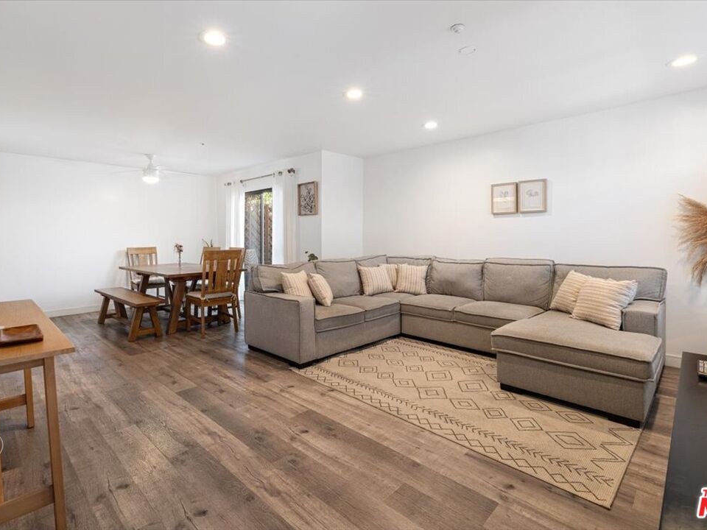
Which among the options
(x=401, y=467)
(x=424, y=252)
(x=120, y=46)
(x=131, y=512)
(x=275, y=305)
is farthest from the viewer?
(x=424, y=252)

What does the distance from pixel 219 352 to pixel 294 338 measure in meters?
0.96

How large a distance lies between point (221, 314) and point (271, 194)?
7.92ft

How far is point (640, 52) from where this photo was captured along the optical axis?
274 centimetres

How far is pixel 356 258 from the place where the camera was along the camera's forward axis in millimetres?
5283

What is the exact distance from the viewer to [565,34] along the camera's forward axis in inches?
97.0

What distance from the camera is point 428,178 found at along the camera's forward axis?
5.21 m

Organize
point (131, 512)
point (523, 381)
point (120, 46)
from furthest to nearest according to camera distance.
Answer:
point (523, 381) > point (120, 46) > point (131, 512)

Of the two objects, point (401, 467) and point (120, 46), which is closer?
point (401, 467)

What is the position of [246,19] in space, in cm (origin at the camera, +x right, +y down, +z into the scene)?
(-63, -143, 214)

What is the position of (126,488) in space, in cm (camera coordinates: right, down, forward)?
(-108, 106, 169)

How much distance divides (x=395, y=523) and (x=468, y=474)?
526 mm

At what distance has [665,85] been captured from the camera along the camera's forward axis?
3360mm

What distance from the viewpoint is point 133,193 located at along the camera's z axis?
20.5 feet

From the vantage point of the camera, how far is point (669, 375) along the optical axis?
3370 mm

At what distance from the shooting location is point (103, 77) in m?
2.79

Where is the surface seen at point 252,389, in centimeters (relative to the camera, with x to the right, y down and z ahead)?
(-79, 97, 285)

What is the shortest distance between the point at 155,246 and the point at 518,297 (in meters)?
5.85

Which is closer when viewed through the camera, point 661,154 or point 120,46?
point 120,46

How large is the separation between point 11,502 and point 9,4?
8.08 feet

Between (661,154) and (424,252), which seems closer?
(661,154)

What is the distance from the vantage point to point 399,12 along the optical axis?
7.04ft

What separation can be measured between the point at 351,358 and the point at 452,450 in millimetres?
1609
